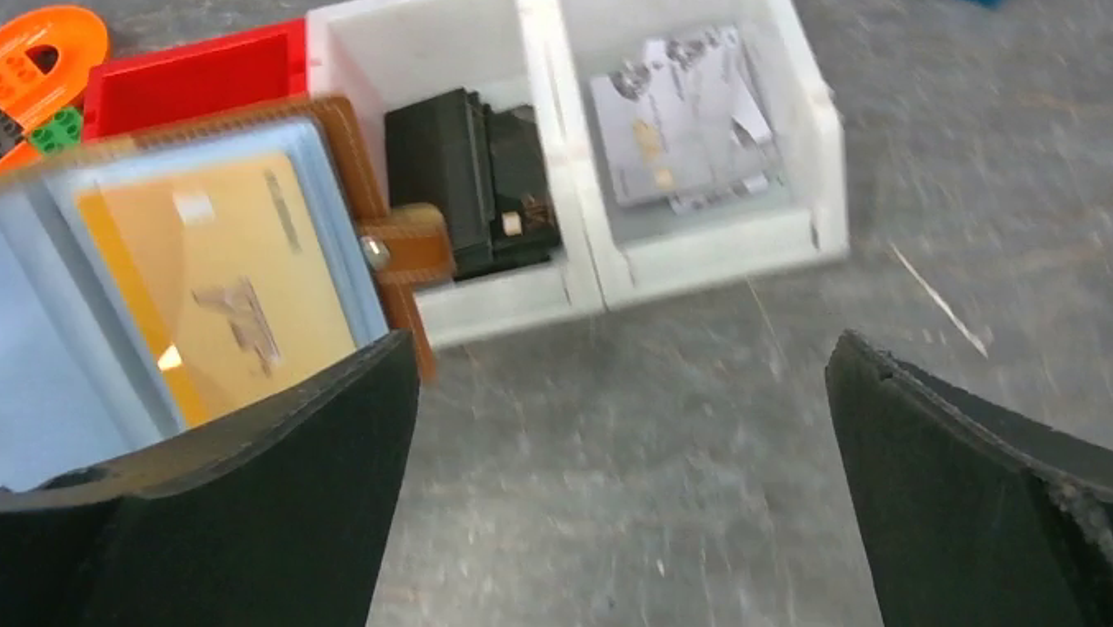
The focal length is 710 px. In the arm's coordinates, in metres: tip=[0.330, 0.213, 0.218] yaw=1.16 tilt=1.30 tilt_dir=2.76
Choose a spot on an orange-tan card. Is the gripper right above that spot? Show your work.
Orange-tan card: pixel (204, 236)
Spot straight below the gripper: (670, 472)
Gap right in the picture ≈ -0.120 m
Gap up in the picture ≈ 0.042 m
Picture right, in the arm's axes = (cos(yaw), sin(yaw)) = (cos(1.16), sin(1.16)) = (0.399, 0.917)
Picture up, in the arm's axes = (-sin(yaw), cos(yaw)) = (-0.917, 0.399)
Move = gap right × picture right + gap up × picture up = -0.120 × (0.399, 0.917) + 0.042 × (-0.917, 0.399) = (-0.086, -0.093) m
New position = tip + move = (0.330, 0.213) + (-0.086, -0.093) = (0.244, 0.120) m
Length of the move = √((-0.086)² + (-0.093)²) = 0.127 m
Lined up (within 0.02 m)? 0.127 ≥ 0.02, so no
